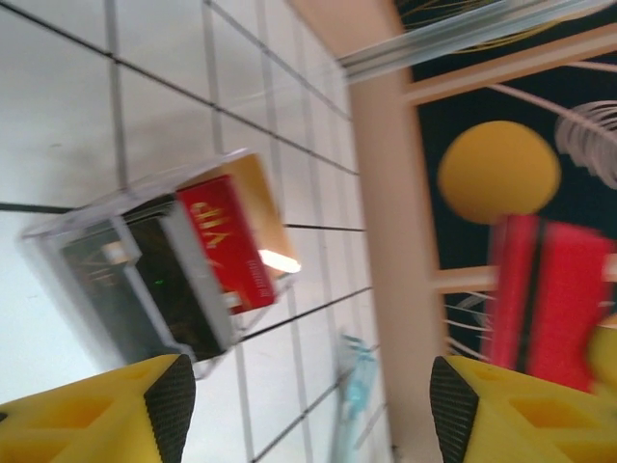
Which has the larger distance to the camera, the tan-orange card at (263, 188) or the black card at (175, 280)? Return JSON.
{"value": "tan-orange card"}
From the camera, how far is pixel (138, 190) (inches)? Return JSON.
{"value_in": 9}
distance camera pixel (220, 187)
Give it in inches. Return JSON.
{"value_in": 9}
